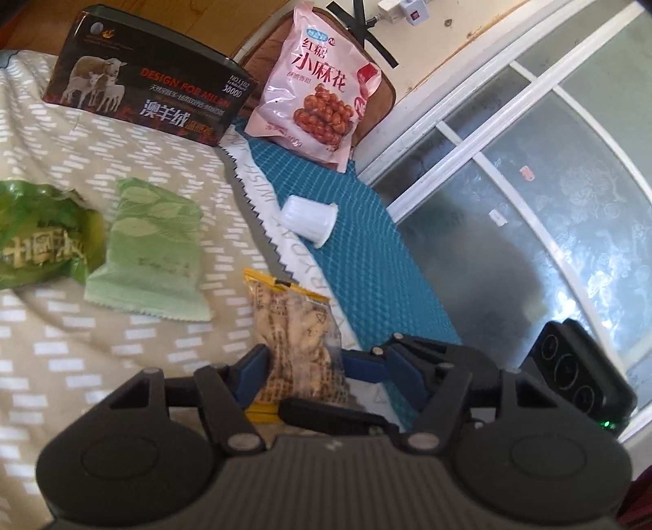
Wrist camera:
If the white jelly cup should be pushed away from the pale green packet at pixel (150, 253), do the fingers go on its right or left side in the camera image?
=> Left
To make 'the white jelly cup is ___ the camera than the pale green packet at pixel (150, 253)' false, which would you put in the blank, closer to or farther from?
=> Closer to
